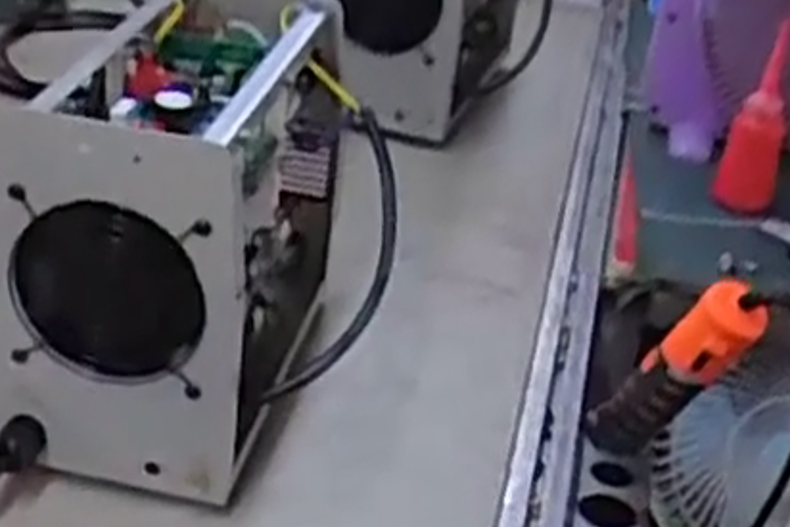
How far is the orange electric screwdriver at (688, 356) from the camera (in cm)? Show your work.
Edge pixels: (750, 288), (597, 447)
Physical size parallel to the image plane ~ 14.5 cm
Size in the image = sqrt((750 - 597)**2 + (447 - 288)**2) = 221 px
Focal length ~ 1370 px
Depth = focal length * physical size / size in the image = 1370 * 14.5 / 221 = 89.9 cm
